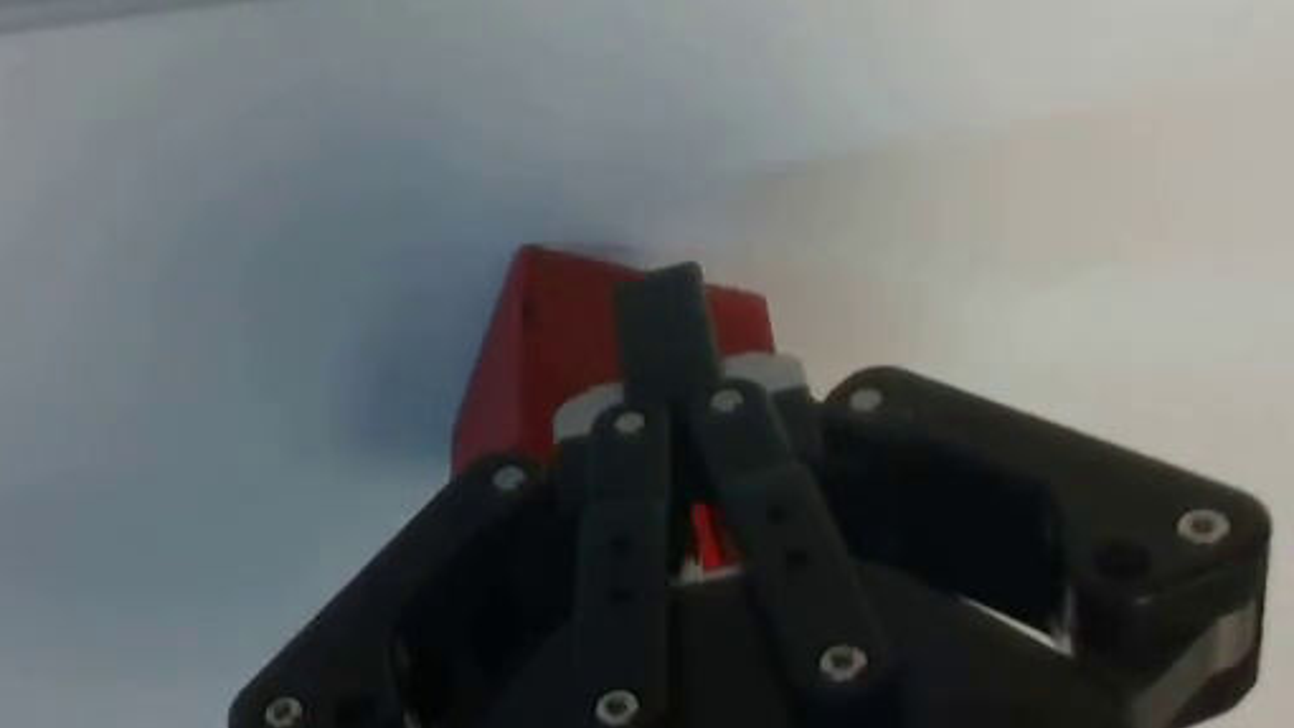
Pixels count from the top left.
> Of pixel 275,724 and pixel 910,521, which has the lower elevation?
pixel 910,521
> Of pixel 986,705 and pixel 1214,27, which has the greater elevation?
pixel 986,705
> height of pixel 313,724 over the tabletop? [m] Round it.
0.14 m
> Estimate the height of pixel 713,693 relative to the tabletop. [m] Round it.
0.14 m
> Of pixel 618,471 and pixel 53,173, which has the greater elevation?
pixel 618,471
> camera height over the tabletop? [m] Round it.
0.22 m
